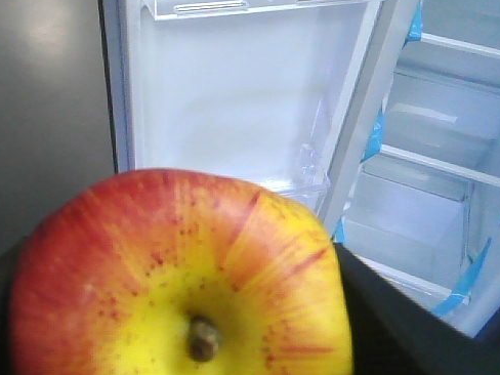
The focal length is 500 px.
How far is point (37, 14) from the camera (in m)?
2.72
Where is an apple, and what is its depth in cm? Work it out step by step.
Position in the image: (175, 291)
Edges: (11, 290), (341, 290)
Span in pixels = 341 − 11 = 330 px
True span ≈ 5.9 cm
Depth = focal length × true span ÷ span in pixels = 500 × 5.9 ÷ 330 = 8.9 cm
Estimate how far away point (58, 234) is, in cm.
9.2
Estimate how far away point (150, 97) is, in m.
0.67
